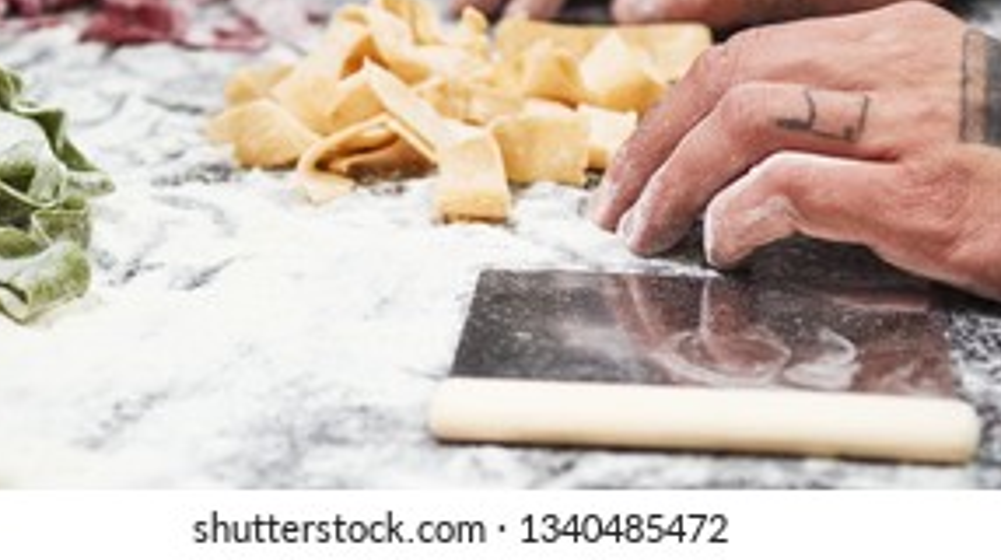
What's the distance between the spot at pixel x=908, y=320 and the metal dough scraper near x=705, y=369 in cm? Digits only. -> 6.6
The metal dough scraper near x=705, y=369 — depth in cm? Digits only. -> 92.1
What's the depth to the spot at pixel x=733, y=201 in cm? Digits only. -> 96.0
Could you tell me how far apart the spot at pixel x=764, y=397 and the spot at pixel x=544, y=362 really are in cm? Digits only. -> 6.4
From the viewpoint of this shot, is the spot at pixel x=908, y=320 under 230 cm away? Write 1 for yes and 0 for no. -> 1
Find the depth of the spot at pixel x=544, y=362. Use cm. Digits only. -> 92.4
